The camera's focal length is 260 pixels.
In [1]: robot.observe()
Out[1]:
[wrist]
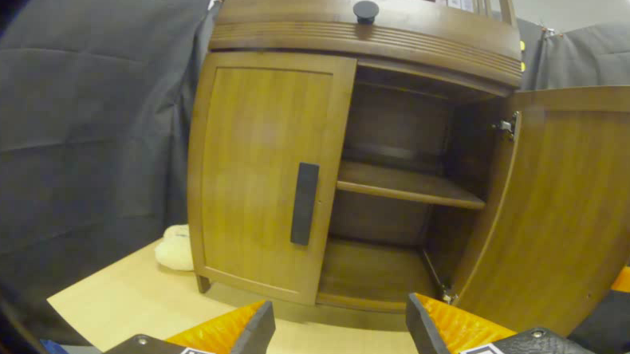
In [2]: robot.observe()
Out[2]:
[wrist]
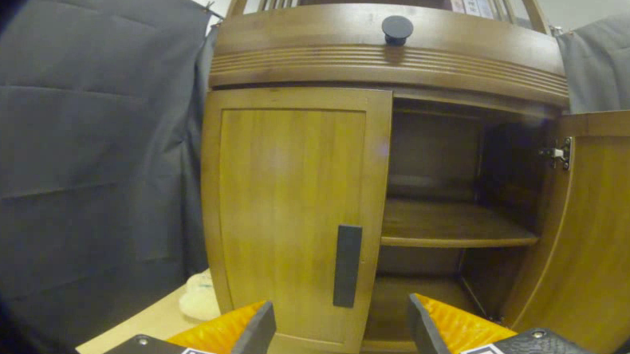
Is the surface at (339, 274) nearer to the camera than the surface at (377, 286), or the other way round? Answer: the surface at (339, 274)
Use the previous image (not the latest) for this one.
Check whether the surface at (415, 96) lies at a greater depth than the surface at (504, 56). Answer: yes
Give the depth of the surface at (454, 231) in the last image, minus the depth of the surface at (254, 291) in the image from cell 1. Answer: -13.3 centimetres
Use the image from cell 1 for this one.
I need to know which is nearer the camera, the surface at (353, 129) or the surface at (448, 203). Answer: the surface at (448, 203)
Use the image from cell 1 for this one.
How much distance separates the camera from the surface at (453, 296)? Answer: 47.0 centimetres
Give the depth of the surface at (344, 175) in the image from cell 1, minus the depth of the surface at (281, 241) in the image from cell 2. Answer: 12.2 centimetres
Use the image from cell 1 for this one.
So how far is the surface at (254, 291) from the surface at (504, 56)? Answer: 78.4 centimetres
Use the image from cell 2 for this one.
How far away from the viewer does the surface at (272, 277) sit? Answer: 41.8 centimetres
